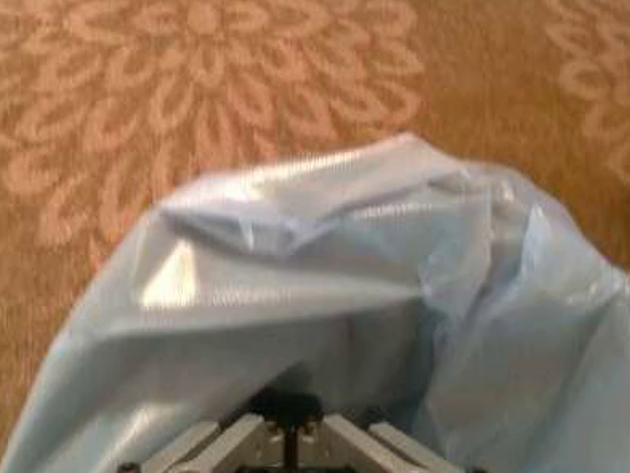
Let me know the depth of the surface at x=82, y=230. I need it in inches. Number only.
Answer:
16.1
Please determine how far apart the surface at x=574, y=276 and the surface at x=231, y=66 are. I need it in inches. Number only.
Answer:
15.5
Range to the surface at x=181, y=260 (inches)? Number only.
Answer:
5.5
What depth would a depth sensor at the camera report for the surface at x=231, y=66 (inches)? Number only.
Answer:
19.6
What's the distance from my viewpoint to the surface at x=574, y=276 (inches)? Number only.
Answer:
6.4
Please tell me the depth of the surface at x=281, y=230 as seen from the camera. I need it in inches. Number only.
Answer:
5.7
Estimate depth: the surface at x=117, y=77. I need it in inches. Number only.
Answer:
18.3
